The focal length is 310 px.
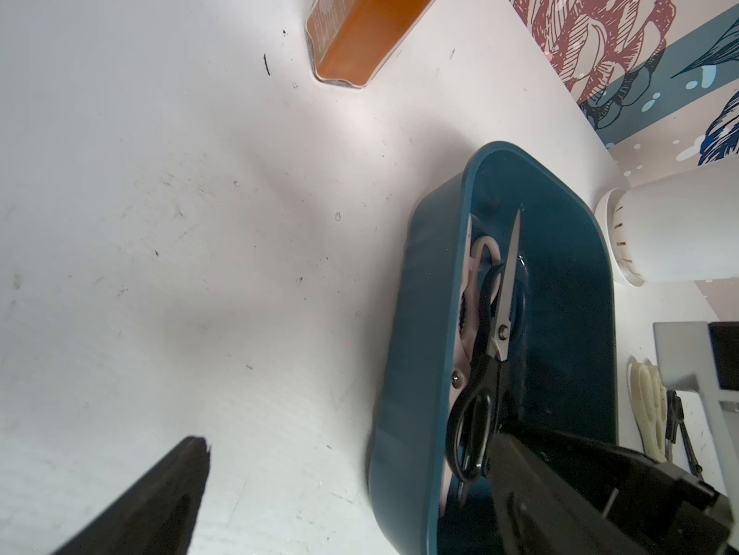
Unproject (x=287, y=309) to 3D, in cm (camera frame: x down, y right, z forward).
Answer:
(1.7, -4.7, 17.4)

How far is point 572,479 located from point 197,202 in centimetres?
24.4

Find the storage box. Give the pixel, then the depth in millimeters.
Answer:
(420, 337), 171 millimeters

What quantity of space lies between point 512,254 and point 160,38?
0.804 ft

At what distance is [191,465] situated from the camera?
84 millimetres

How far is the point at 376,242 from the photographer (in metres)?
0.215

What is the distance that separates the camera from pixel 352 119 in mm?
218

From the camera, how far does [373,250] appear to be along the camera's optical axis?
0.699 ft

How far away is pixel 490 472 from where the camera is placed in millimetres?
100

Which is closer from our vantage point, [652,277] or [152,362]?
[152,362]

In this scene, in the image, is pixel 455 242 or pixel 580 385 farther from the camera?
pixel 580 385

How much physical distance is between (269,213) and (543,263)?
237mm

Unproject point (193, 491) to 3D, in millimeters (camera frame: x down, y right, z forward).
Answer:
(56, -50, 85)

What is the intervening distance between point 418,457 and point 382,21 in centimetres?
21.0

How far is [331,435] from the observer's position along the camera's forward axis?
0.590 ft

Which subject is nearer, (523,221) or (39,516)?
(39,516)

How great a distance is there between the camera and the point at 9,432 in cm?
11.0

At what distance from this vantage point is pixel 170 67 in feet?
0.513
